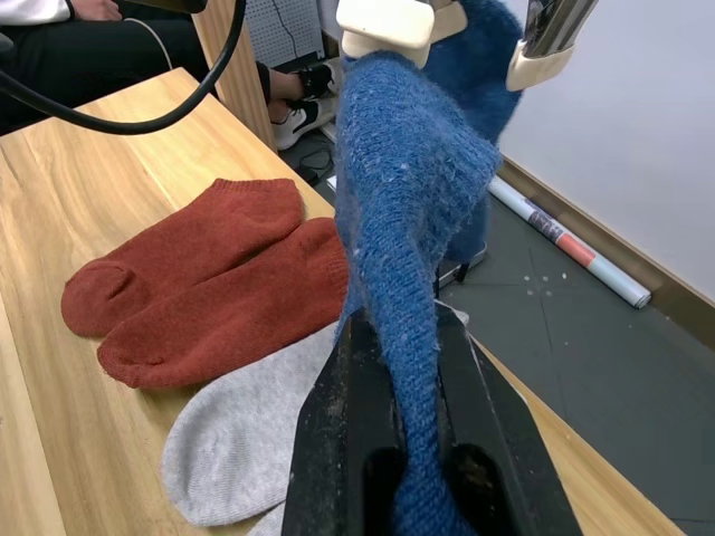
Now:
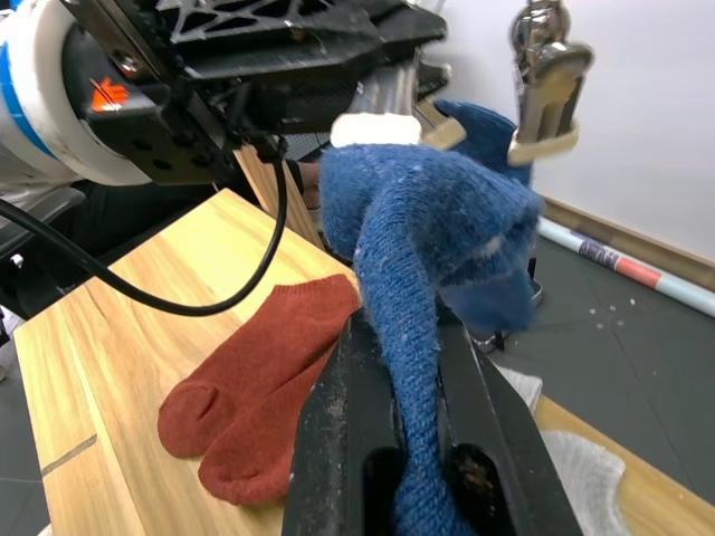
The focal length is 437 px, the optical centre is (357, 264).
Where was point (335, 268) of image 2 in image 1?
[285, 173]
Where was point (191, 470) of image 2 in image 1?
[92, 349]
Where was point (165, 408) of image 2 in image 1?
[73, 283]
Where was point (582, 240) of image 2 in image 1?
[534, 210]
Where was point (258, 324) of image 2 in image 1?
[191, 215]
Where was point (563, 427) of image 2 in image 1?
hidden
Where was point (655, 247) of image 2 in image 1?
[597, 229]
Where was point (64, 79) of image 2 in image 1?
out of view
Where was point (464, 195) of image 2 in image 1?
moved
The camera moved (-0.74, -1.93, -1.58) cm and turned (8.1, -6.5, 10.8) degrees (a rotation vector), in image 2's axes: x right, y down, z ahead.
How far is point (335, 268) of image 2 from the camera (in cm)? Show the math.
In image 1: (285, 173)
Lens distortion: small
With the camera's turn undone = (285, 173) rotated by (-8.1, 6.5, -10.8) degrees = (326, 246)
Shift in y = 246 - 268 = -22 px
Pixels from centre = 246 - 264 = -18 px
Depth = (focal length * move down - pixels from centre * move ahead) / shift = (437 * (-1.93) - (-18) * (-1.58)) / (-22) = (-843.41 - 28.44) / (-22) = -871.85 / (-22) = 39.6 cm
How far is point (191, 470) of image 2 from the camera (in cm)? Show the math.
In image 1: (92, 349)
Lens distortion: small
With the camera's turn undone = (92, 349) rotated by (-8.1, 6.5, -10.8) degrees = (171, 452)
Shift in x = 171 - 191 = -20 px
Pixels from centre = 171 - 357 = -186 px
Depth = (focal length * move right - pixels from centre * move ahead) / shift = (437 * (-0.74) - (-186) * (-1.58)) / (-20) = (-323.38 - 293.88) / (-20) = -617.26 / (-20) = 30.9 cm
